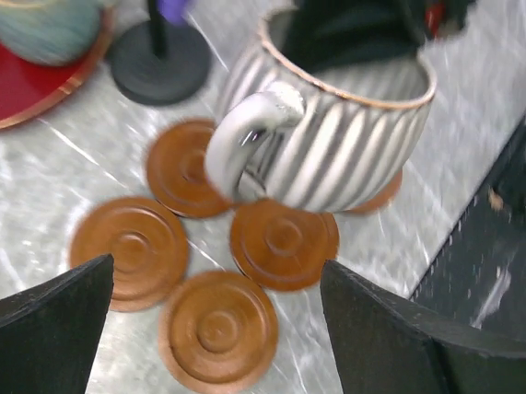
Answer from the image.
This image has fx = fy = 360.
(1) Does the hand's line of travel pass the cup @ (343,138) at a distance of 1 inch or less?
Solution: Nope.
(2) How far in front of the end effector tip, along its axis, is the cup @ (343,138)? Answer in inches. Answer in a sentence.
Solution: The remaining forward travel before the fingers are even with the cup @ (343,138) is 1.4 inches.
